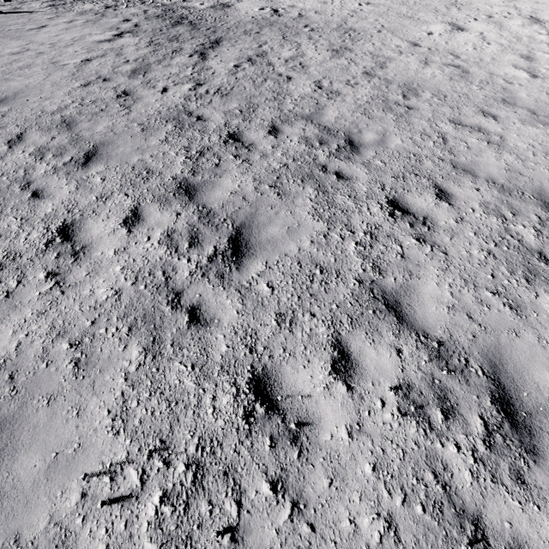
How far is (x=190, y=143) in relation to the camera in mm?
6375

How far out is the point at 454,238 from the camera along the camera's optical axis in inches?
185

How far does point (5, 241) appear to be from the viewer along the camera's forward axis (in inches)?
172

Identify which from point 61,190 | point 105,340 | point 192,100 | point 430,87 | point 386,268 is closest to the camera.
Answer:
point 105,340

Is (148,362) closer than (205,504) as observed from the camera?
No

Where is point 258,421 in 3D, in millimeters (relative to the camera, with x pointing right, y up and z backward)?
(-175, -1622, -3027)

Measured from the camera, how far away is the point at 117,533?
2.48m

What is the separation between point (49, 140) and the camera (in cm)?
618

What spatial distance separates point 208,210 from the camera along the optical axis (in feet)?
16.3

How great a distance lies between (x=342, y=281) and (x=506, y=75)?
34.3 ft

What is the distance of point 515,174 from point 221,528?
782 cm

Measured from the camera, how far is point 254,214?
195 inches

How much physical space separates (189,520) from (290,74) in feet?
38.0

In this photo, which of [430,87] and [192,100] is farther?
[430,87]

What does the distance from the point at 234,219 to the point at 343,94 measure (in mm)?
6285

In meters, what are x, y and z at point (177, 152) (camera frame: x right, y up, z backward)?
(-2.16, 2.73, -6.13)

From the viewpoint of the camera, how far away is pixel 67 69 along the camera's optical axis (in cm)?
904

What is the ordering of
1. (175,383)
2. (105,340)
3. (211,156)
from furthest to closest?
1. (211,156)
2. (105,340)
3. (175,383)

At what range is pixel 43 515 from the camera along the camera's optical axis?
8.27ft

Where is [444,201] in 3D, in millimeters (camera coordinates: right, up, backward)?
(3276, 1411, -5281)

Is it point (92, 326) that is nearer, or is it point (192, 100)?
point (92, 326)

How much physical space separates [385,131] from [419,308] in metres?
5.11

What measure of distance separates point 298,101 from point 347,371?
7783 mm
